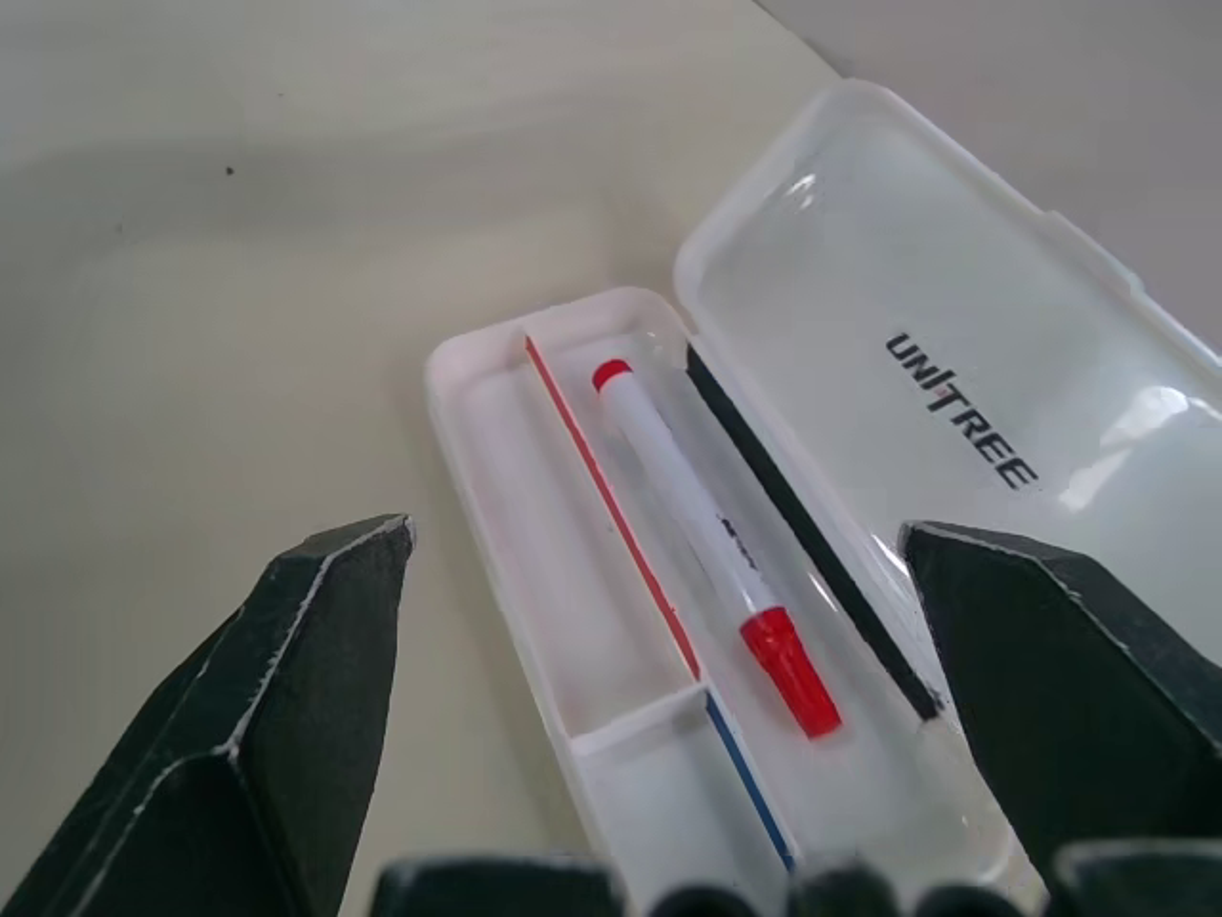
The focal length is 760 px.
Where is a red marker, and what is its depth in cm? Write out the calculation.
Position in the image: (749, 600)
Opposite edges: (603, 366), (830, 730)
Size in the image = sqrt((830 - 603)^2 + (730 - 366)^2) = 429 px
Physical size: about 12.3 cm
Depth = focal length * physical size / size in the image = 760 * 12.3 / 429 = 21.8 cm
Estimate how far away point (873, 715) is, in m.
0.188
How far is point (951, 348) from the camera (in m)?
0.194
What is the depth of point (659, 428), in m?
0.231
